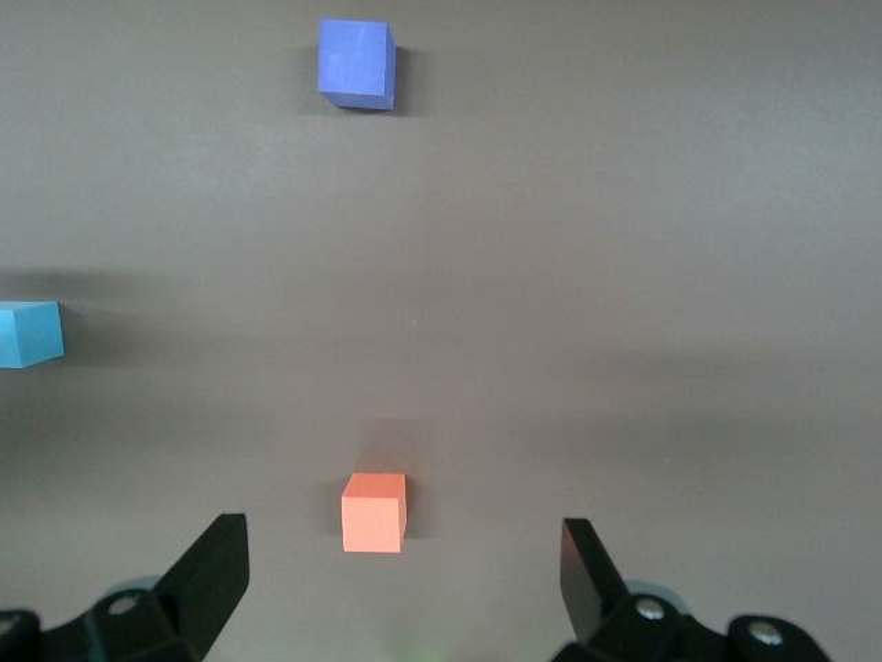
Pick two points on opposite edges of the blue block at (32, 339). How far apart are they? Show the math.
Physical size ≈ 6.2 cm
Endpoints: (32, 302), (32, 363)
Size in pixels = 363 - 302 = 61 px
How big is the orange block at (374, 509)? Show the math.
Physical size ≈ 8.2 cm
Endpoints: (374, 473), (374, 552)
Size in pixels = 552 - 473 = 79 px
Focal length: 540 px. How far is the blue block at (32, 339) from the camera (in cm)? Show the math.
Depth = focal length * physical size / size in pixels = 540 * 6.2 / 61 = 54.9 cm
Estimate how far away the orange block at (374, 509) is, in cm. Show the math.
Depth = focal length * physical size / size in pixels = 540 * 8.2 / 79 = 56.1 cm
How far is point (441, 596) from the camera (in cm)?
63.8
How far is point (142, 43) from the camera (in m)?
0.524
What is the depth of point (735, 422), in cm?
58.2
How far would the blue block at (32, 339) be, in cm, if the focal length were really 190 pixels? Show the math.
Depth = focal length * physical size / size in pixels = 190 * 6.2 / 61 = 19.3 cm
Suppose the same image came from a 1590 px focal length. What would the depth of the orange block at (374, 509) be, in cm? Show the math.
Depth = focal length * physical size / size in pixels = 1590 * 8.2 / 79 = 165.0 cm
